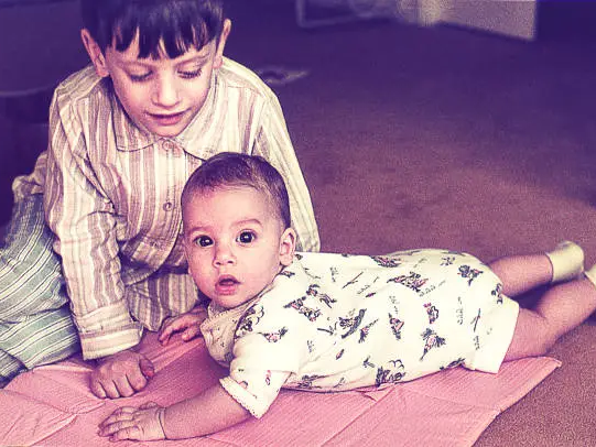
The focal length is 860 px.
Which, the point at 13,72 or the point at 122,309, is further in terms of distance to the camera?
the point at 13,72

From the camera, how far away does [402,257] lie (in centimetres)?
122

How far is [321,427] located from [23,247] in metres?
0.51

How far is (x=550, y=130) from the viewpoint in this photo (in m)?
2.04

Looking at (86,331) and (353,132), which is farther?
(353,132)

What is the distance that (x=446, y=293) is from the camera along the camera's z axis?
1.12 m

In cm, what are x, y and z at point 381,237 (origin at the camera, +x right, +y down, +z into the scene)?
(15, 3, 157)

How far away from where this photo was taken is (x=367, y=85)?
2.51 meters

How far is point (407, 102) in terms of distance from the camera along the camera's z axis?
2.33m

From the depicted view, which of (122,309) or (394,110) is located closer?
(122,309)

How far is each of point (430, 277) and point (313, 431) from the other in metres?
0.26

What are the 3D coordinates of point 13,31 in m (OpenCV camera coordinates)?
(-1.13, -0.76, 3.44)

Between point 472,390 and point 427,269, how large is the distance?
17 centimetres

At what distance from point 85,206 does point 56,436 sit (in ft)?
1.03

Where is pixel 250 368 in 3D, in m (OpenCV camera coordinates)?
(-0.05, 0.17, 0.98)

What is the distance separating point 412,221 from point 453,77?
1.01 metres

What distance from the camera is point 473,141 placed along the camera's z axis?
6.64ft

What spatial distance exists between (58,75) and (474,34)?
1401 millimetres

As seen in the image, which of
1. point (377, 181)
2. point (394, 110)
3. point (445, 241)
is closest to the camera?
point (445, 241)

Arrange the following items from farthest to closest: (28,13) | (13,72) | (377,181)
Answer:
(28,13), (13,72), (377,181)

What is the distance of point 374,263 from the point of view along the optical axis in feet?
3.85

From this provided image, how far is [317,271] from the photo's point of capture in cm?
115

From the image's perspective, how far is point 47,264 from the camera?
1.23 m
